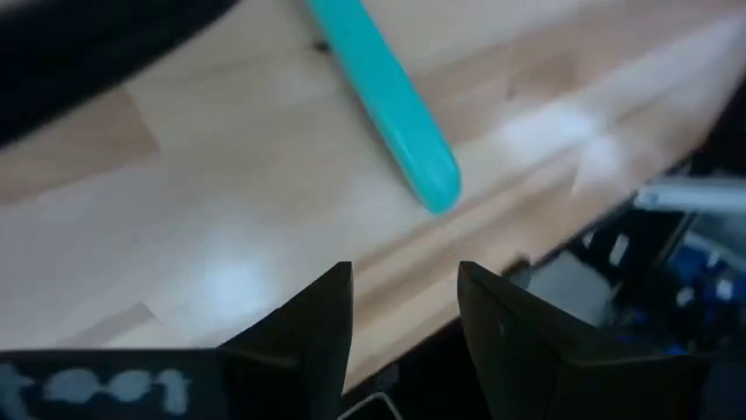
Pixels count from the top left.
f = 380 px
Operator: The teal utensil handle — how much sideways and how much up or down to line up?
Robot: Left 0.004 metres, up 0.047 metres
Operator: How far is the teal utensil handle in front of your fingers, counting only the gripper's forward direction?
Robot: About 0.030 metres
